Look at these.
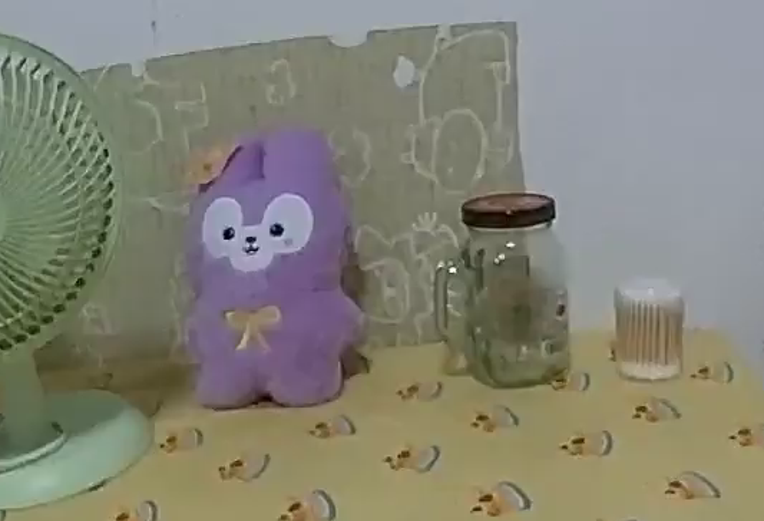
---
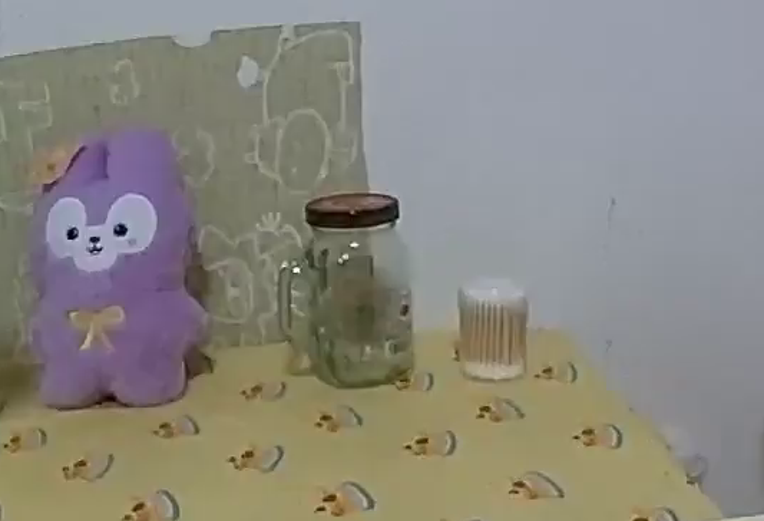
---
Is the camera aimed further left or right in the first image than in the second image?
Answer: left
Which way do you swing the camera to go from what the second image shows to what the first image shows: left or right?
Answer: left
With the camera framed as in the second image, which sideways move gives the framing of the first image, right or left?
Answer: left
